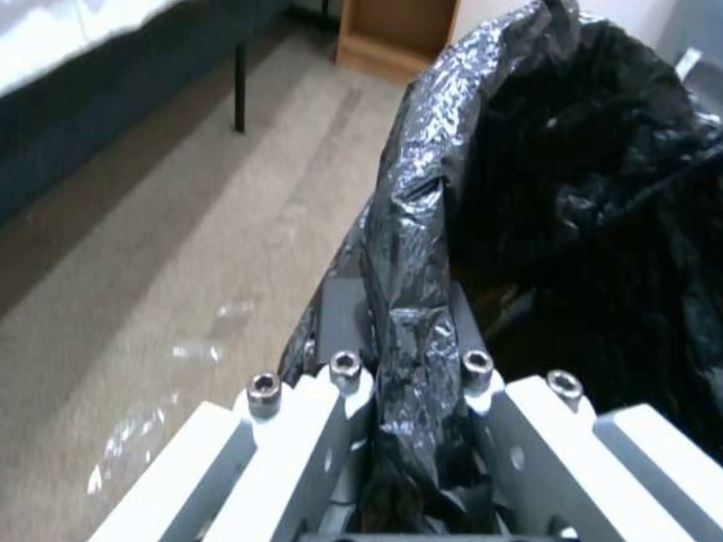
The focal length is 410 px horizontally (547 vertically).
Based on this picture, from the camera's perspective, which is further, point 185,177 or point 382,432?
point 185,177

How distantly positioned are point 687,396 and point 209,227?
2.389 feet

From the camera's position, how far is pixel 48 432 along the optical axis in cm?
44.1

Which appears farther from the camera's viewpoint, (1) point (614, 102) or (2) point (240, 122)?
(2) point (240, 122)

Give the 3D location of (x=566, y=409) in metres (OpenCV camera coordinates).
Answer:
(0.040, 0.020, 0.079)

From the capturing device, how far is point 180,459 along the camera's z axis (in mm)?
73

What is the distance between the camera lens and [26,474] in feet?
1.339

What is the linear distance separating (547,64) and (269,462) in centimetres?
14.4

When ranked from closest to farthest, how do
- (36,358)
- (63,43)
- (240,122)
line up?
1. (63,43)
2. (36,358)
3. (240,122)

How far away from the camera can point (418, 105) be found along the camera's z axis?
5.15 inches

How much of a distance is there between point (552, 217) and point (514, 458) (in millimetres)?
143

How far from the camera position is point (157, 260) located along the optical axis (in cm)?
67.2

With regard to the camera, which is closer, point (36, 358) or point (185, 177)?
point (36, 358)

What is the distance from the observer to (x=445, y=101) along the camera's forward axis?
0.129m

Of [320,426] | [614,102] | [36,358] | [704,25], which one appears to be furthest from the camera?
[704,25]

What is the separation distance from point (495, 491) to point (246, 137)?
1.032 m

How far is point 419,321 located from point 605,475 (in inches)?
1.72

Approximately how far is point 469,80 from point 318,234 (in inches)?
27.79

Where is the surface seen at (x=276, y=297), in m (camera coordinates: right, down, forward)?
(-0.145, 0.034, 0.684)

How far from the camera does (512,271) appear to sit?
0.214 metres

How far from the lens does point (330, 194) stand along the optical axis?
93.8 centimetres

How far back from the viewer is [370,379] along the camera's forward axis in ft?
0.325

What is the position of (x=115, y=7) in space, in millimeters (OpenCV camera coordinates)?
(-261, -211, 416)
